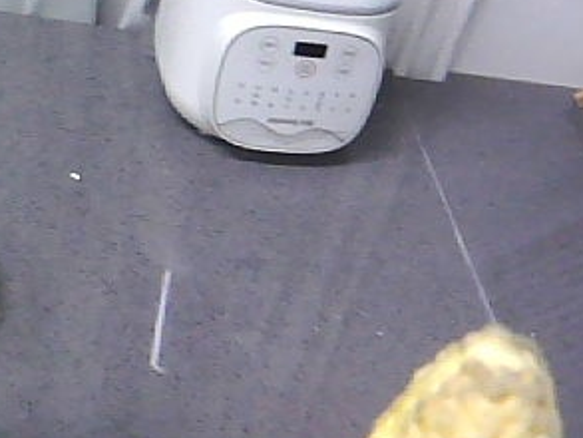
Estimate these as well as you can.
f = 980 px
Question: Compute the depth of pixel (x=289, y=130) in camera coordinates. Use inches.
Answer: 36.1 in

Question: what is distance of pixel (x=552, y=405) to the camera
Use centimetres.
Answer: 10.3 cm

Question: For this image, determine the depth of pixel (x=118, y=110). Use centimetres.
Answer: 95.3 cm

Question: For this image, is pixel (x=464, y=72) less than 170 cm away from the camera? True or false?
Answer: true

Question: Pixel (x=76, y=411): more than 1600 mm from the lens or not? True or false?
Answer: false

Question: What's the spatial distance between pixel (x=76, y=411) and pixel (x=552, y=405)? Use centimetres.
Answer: 61.9 cm

